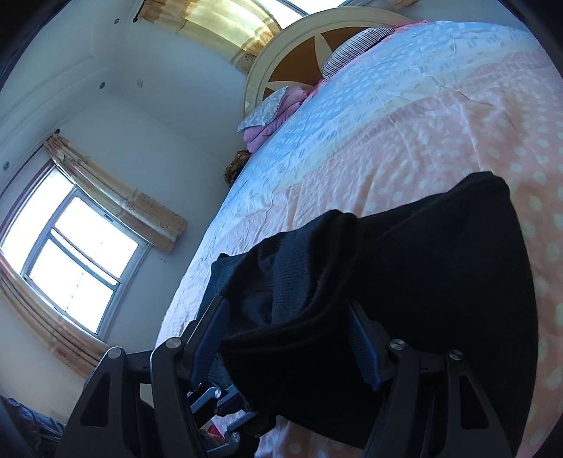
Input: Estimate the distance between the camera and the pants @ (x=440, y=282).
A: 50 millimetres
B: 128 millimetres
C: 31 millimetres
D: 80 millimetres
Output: D: 80 millimetres
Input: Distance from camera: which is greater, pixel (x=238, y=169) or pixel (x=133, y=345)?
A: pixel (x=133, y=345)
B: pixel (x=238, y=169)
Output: B: pixel (x=238, y=169)
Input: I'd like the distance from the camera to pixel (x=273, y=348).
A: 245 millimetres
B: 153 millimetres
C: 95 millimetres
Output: C: 95 millimetres
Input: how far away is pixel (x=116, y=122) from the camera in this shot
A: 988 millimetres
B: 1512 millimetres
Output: B: 1512 millimetres
